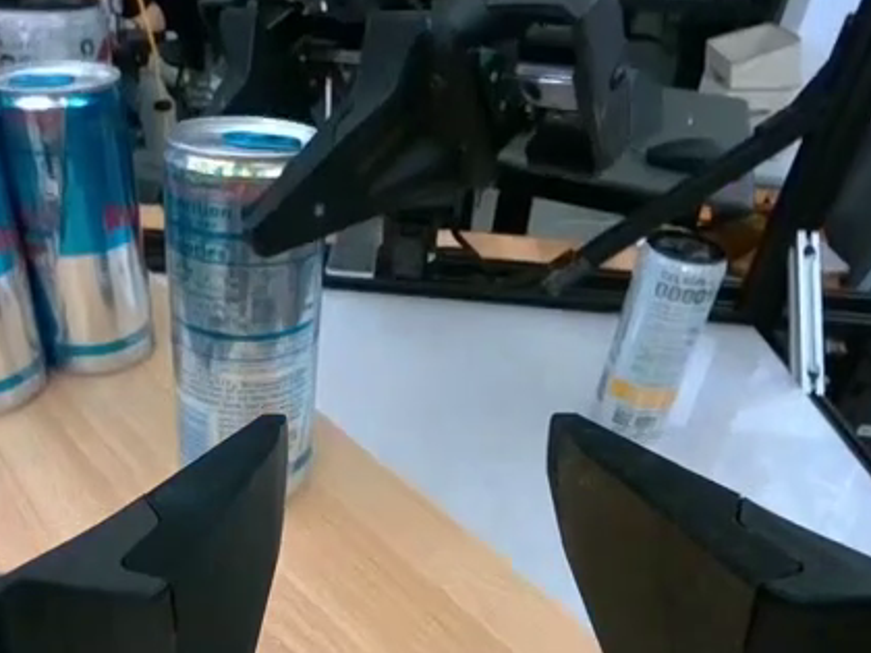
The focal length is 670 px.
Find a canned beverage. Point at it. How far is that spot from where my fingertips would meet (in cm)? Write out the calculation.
Where the fingertips would meet: at (414, 440), depth: about 11.0 cm
Canned beverage: at (237, 299), depth: about 20.7 cm
Forward = object depth - fingertip depth = 20.7 - 11.0 = 9.7 cm
Right of the fingertips: about -4.6 cm
Down from the fingertips: about -2.6 cm
Total distance = sqrt(forward^2 + right^2 + down^2) = sqrt(9.7^2 + (-4.6)^2 + (-2.6)^2) = 11.0 cm
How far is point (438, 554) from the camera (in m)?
0.247
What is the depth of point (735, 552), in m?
0.063
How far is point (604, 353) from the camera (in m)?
0.630
